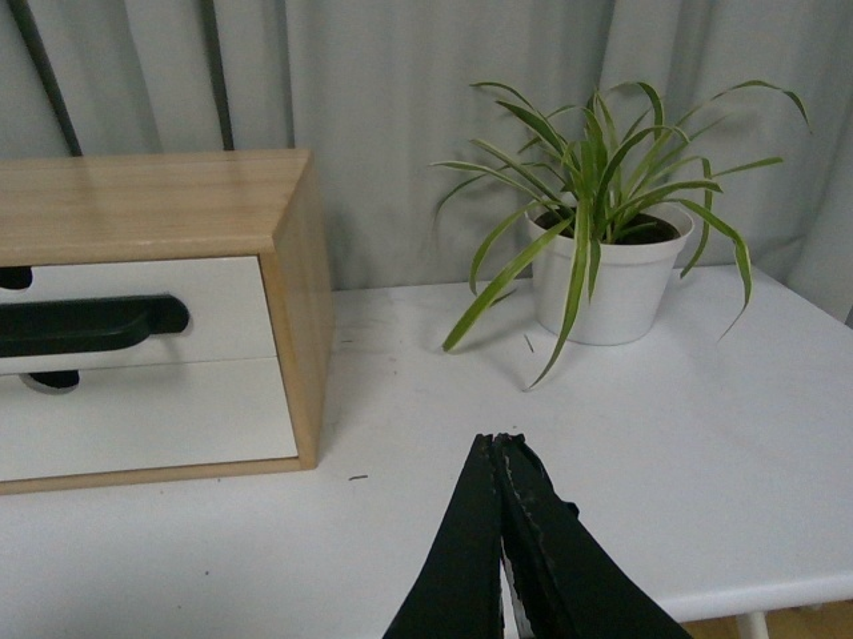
The lateral offset of the handle located at <108, 322> from the gripper fingertips is 20.6cm to the left.
The image puts the handle located at <108, 322> at a depth of 32.7cm.
